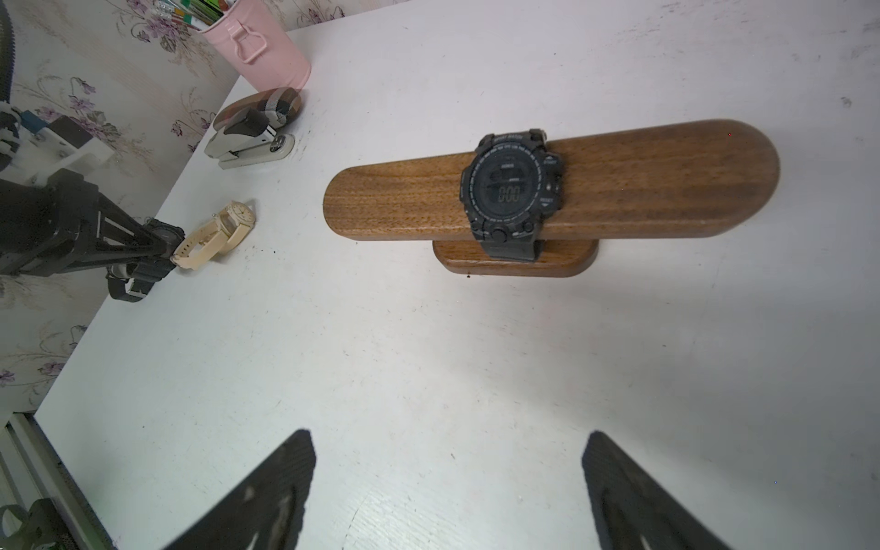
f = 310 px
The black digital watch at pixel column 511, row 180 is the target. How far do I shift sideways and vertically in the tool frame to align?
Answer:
Right: 34 mm, up: 56 mm.
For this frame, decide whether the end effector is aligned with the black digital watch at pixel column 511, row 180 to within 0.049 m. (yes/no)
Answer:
No.
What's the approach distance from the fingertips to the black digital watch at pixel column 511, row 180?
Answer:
102 mm.
